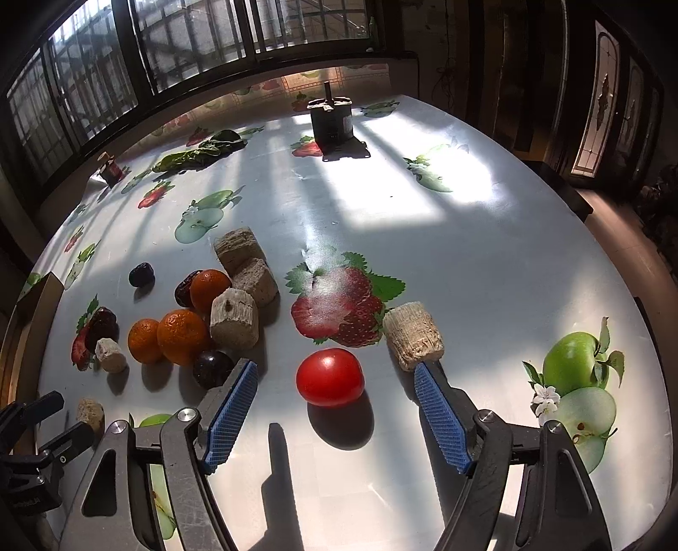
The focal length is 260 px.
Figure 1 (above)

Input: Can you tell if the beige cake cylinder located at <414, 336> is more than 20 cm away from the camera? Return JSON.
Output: {"result": false}
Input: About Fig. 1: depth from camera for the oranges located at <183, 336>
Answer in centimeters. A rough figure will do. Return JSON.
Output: {"result_cm": 13}
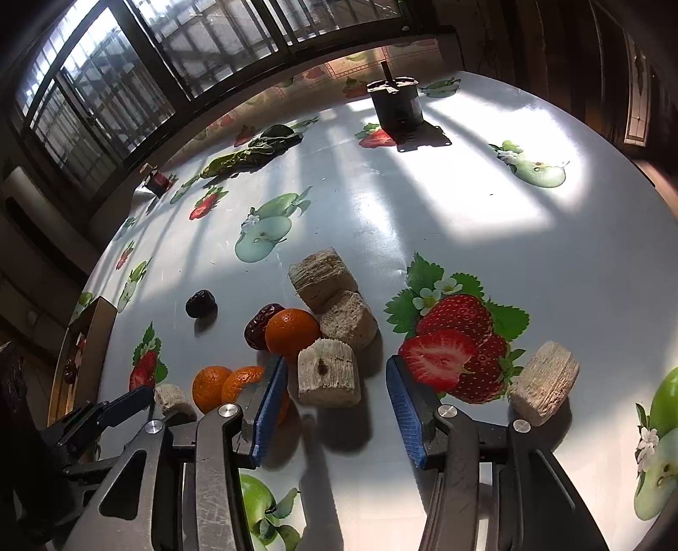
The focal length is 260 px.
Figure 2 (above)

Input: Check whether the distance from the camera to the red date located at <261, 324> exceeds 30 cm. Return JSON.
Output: {"result": false}
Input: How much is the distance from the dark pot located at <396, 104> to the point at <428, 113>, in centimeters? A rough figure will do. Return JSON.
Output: {"result_cm": 7}
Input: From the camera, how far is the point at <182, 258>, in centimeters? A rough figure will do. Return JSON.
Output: {"result_cm": 27}
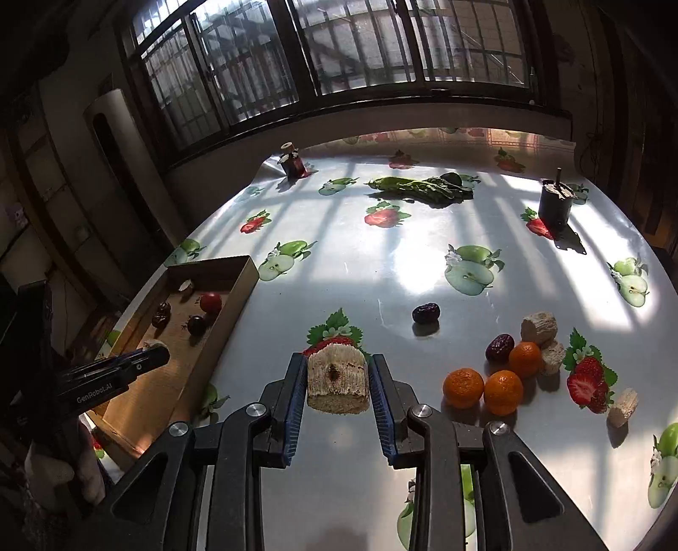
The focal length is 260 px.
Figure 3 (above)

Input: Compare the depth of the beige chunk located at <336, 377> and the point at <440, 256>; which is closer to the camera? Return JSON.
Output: {"result": "beige chunk located at <336, 377>"}
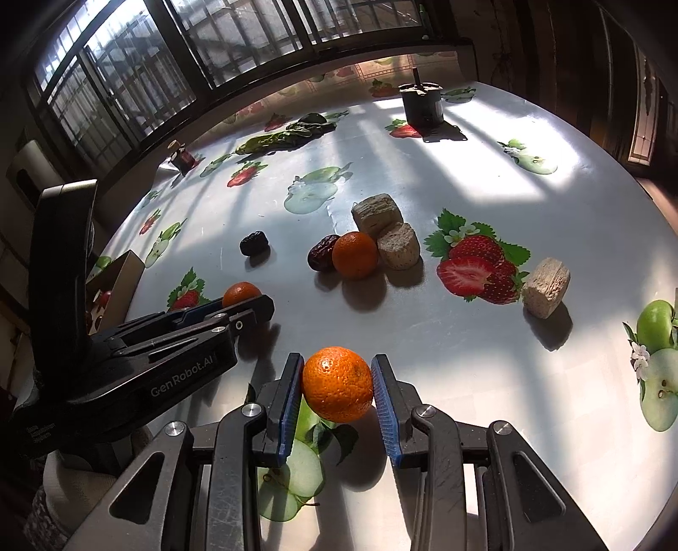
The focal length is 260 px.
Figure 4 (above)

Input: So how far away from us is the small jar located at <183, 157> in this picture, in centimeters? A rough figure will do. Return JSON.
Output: {"result_cm": 55}
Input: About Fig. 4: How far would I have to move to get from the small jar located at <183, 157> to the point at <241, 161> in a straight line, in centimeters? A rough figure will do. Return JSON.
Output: {"result_cm": 29}
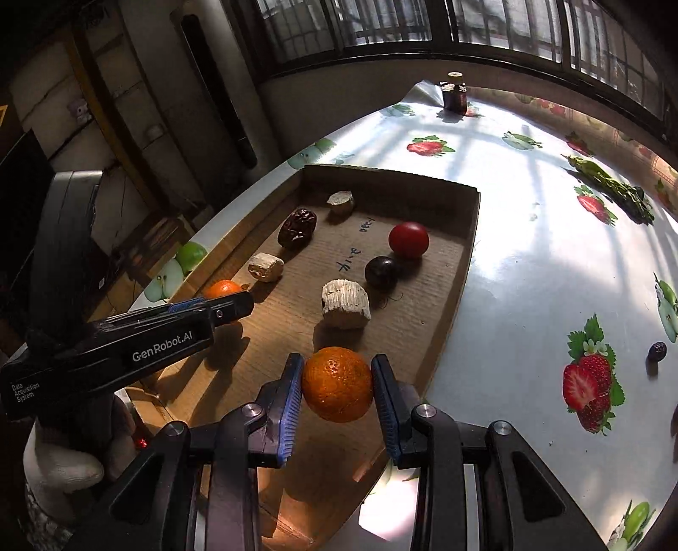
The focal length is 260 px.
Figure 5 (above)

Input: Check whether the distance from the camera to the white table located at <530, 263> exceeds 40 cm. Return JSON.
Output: {"result": false}
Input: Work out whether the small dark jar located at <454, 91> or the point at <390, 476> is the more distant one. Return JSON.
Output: {"result": "small dark jar located at <454, 91>"}
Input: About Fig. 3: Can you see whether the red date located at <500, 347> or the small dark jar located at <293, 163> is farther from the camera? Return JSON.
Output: {"result": "small dark jar"}
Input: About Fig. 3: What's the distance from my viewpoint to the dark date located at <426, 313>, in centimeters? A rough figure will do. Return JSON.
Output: {"result_cm": 23}
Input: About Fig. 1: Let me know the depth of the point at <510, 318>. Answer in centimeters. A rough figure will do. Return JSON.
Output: {"result_cm": 14}
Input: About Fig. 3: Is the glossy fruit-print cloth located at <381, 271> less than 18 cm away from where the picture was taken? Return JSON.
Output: {"result": false}
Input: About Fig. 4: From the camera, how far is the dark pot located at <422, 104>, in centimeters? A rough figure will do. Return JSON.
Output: {"result_cm": 27}
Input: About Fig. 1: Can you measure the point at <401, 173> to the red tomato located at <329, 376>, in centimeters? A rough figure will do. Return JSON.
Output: {"result_cm": 22}
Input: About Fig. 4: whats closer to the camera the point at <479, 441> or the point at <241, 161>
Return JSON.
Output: {"result": "point at <479, 441>"}
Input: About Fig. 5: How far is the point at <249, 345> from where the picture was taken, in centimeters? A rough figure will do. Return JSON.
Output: {"result_cm": 19}
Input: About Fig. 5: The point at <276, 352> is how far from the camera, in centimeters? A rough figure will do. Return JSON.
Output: {"result_cm": 18}
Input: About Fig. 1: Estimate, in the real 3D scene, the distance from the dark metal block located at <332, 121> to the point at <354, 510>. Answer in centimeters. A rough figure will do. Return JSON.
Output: {"result_cm": 38}
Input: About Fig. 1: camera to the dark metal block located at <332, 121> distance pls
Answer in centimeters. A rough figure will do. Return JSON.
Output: {"result_cm": 29}
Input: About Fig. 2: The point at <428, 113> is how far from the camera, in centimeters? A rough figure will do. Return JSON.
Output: {"result_cm": 27}
